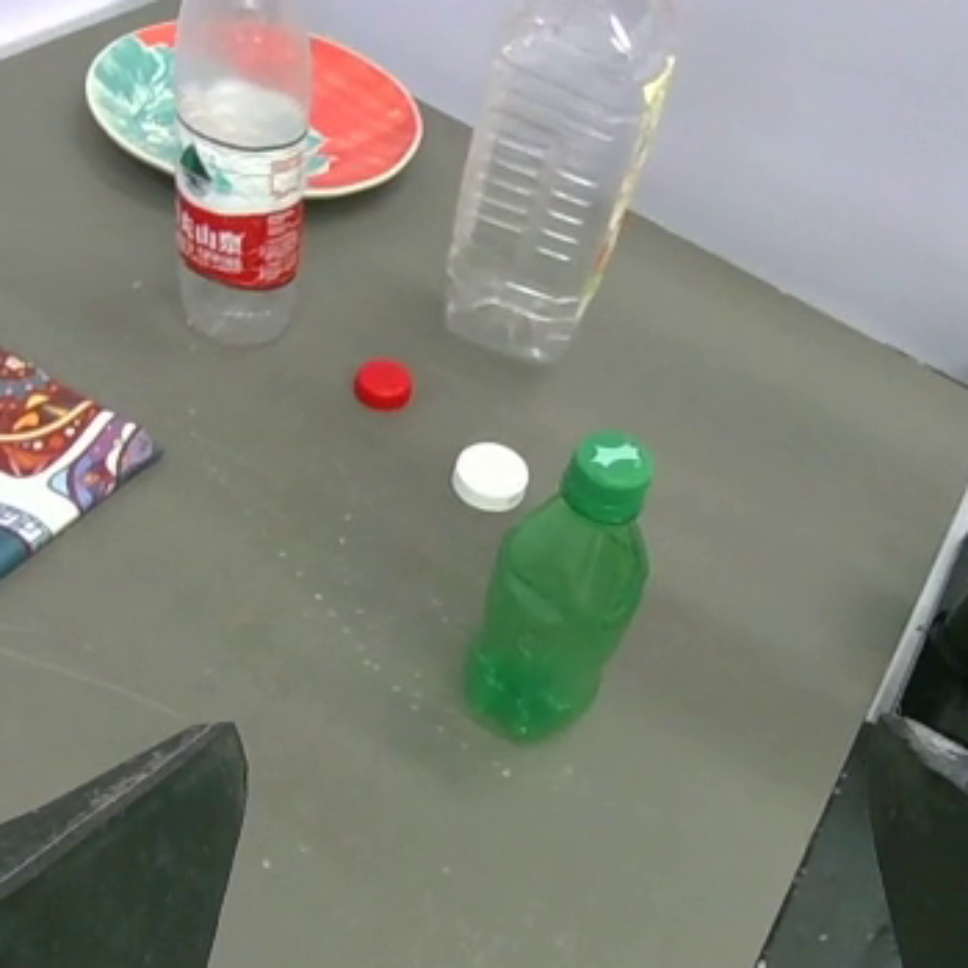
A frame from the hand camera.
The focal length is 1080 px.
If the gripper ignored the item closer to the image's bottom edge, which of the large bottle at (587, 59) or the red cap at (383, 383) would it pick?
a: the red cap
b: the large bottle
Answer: b: the large bottle
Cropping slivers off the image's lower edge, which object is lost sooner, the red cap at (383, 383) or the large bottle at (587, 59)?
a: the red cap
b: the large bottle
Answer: a: the red cap
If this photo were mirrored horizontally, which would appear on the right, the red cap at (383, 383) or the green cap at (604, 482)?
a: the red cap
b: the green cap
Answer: a: the red cap
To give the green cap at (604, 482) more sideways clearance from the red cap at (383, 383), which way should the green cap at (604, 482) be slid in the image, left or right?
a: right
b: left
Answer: a: right
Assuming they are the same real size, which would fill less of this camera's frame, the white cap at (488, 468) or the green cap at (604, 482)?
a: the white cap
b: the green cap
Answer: a: the white cap
